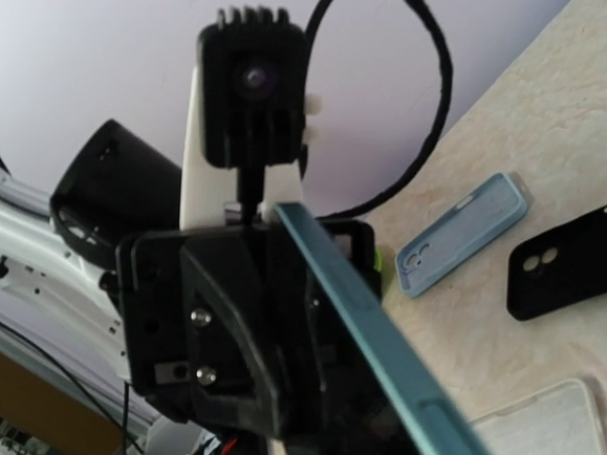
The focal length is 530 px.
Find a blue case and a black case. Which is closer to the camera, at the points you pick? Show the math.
Blue case: pixel (463, 233), depth ≈ 52.5 cm
Black case: pixel (566, 267), depth ≈ 38.4 cm
Comparison: 38.4 < 52.5
Closer to the camera: black case
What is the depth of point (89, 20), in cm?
63.6
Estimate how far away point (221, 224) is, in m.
0.21
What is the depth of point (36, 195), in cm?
38.1
